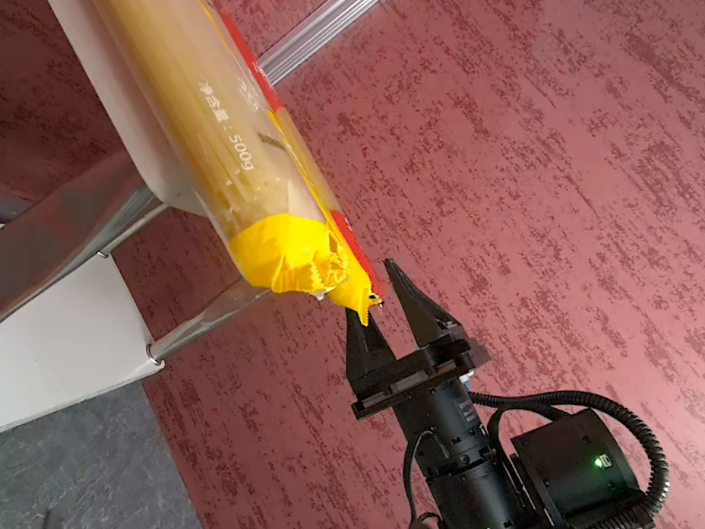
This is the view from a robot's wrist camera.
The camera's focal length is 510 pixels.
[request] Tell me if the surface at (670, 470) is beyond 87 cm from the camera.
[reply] No
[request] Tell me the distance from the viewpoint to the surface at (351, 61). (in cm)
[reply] 78.9 cm or so.
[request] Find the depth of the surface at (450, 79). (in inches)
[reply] The camera is 30.1 in from the surface at (450, 79).
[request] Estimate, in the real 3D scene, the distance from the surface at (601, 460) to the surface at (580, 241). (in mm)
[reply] I get 387 mm.
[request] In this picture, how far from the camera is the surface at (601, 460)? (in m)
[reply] Somewhere near 0.381 m.
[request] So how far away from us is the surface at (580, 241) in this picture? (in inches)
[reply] I'd estimate 28.3 in.
